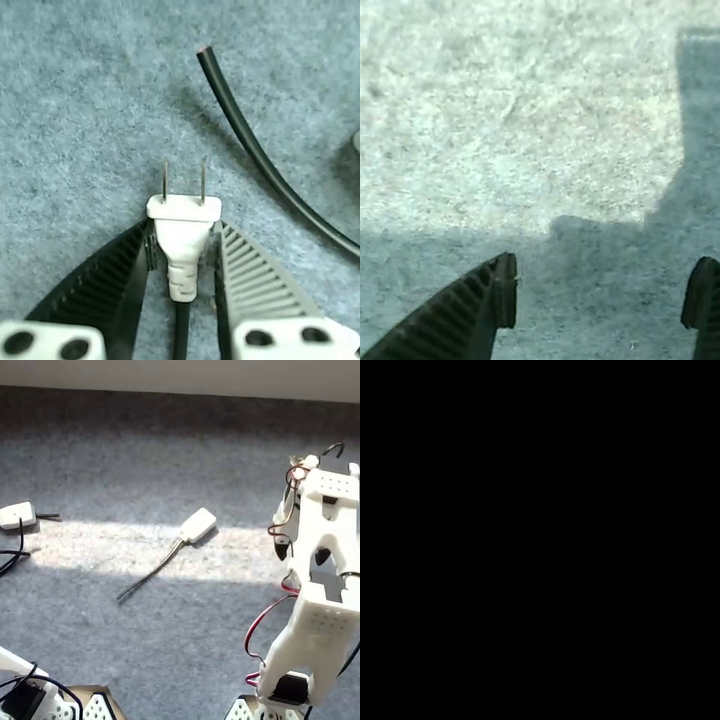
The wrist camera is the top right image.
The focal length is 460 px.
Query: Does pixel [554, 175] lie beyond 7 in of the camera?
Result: Nope.
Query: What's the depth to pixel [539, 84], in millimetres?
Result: Its depth is about 131 mm.
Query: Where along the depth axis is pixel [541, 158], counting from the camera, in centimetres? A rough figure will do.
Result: I'd say 15 cm.
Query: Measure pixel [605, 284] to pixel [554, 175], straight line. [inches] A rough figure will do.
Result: My estimate is 2 in.
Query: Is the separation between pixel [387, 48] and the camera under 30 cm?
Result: Yep.
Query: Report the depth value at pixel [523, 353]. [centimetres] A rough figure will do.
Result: 21 cm from the camera.
